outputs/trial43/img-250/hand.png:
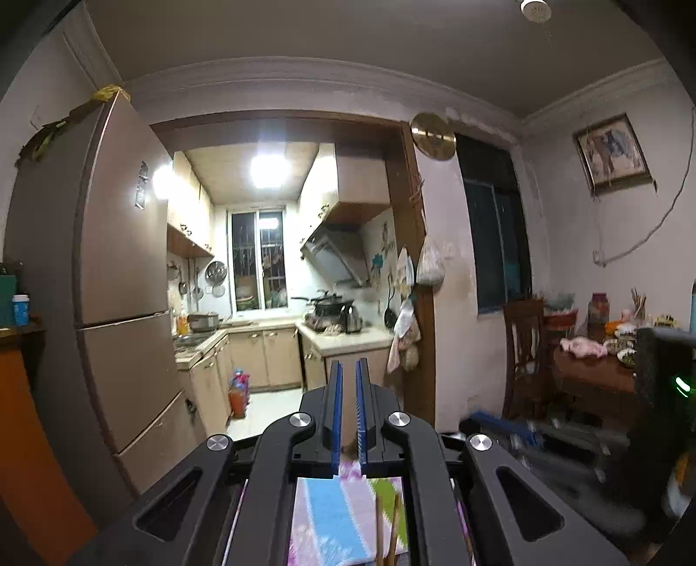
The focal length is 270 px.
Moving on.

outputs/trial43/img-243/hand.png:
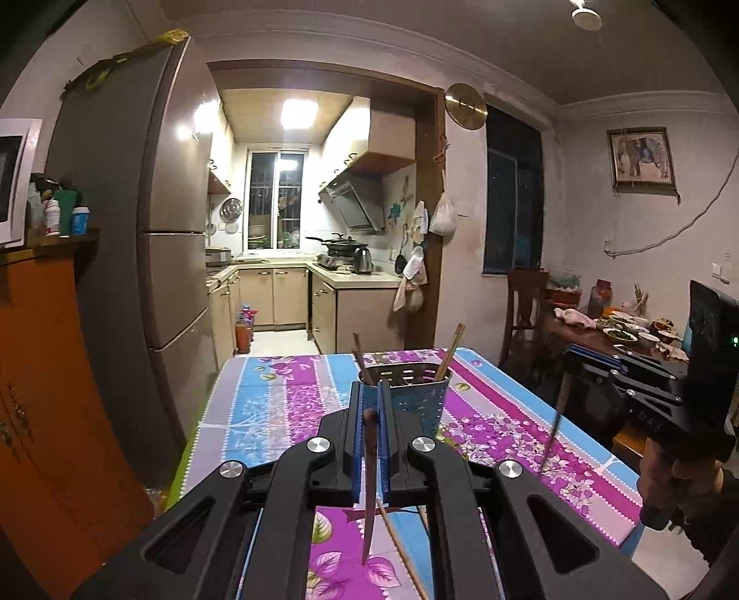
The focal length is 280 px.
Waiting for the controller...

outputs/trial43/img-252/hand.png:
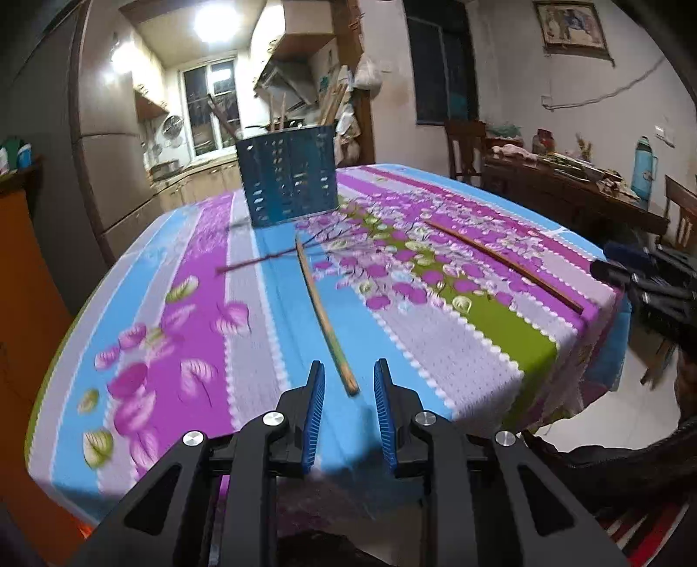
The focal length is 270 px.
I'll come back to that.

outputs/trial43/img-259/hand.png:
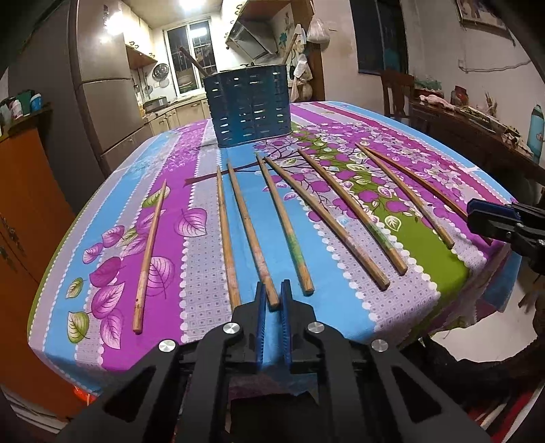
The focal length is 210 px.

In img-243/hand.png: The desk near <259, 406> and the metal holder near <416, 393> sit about 0.34 m from each other.
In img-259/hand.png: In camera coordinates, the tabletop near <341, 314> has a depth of 0.12 m.
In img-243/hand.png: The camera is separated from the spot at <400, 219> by 2.13 m.
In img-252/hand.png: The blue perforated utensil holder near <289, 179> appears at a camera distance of 0.36 m.
